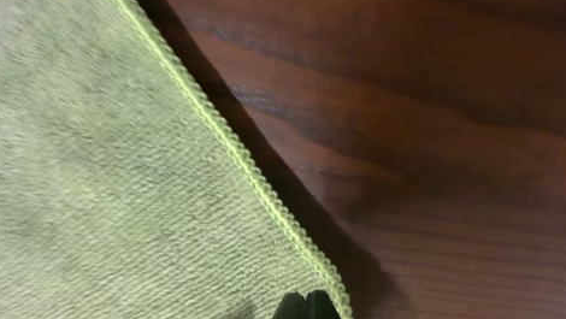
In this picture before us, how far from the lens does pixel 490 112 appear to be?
103 millimetres

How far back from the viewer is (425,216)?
0.370ft

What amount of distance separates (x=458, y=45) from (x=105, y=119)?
0.331 feet

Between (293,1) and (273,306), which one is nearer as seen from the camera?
(293,1)

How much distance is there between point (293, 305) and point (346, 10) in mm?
74

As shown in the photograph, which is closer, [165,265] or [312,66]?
[312,66]

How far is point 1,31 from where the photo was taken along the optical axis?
0.116 m

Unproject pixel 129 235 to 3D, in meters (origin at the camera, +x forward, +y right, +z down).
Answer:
(0.127, -0.050, 0.025)

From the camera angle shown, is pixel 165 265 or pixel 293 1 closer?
pixel 293 1

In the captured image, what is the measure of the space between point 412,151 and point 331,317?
0.178ft

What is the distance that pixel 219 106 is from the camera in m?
0.113

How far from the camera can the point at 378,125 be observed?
0.108m

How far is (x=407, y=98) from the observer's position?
0.345ft

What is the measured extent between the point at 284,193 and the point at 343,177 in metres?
0.018

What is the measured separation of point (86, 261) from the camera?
13.2cm

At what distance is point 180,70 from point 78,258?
0.074 metres

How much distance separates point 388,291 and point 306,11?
0.087 meters

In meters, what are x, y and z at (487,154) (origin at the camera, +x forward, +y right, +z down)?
(0.106, 0.057, -0.001)

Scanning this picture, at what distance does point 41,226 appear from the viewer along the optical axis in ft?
0.430

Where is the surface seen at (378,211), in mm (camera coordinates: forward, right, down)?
(114, 29, 15)

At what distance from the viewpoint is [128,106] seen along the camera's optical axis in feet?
0.382
